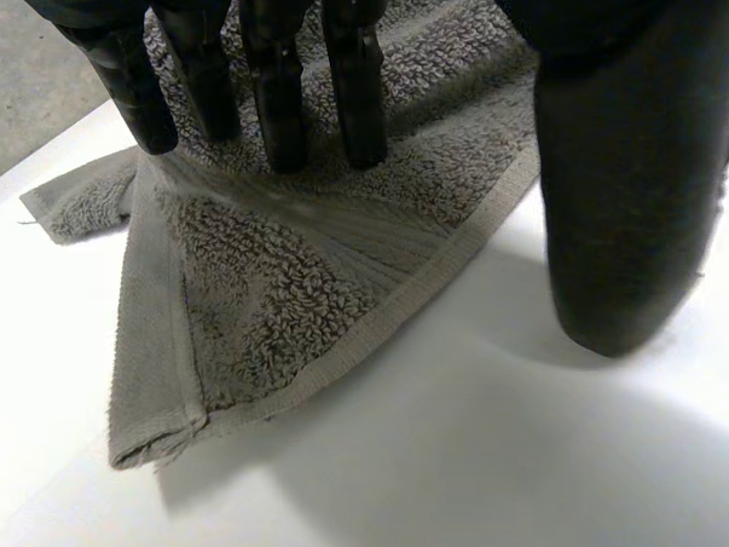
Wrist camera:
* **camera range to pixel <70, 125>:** 0.56m.
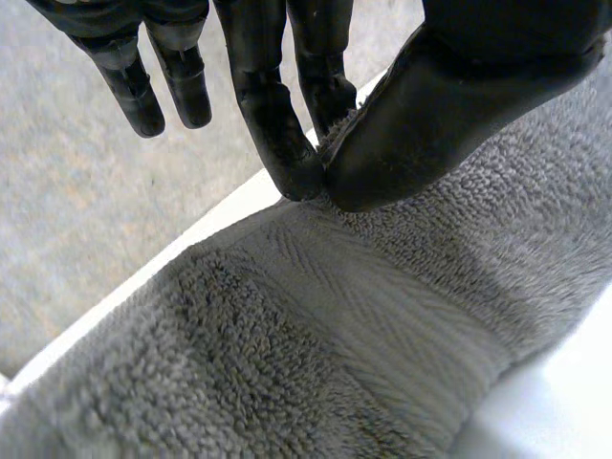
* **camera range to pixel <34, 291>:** 0.58m.
